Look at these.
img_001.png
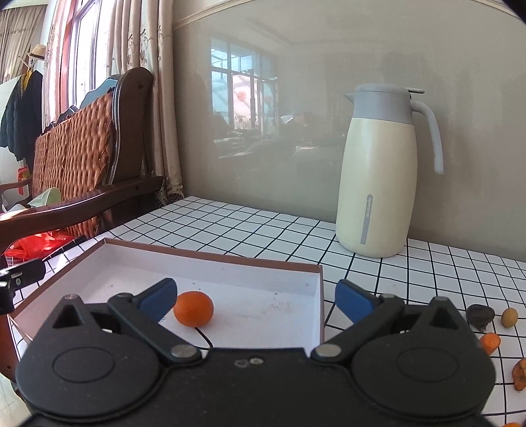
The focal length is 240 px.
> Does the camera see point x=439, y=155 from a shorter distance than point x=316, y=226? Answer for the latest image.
Yes
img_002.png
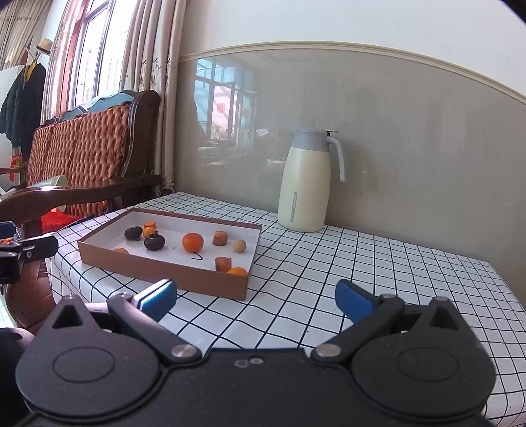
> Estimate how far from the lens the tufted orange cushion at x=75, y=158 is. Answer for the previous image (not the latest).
27.0 in
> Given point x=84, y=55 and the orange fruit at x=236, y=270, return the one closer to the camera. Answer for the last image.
The orange fruit at x=236, y=270
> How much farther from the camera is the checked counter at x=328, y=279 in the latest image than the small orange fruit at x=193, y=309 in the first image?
8.2 in
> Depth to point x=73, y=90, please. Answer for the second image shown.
56.3 in
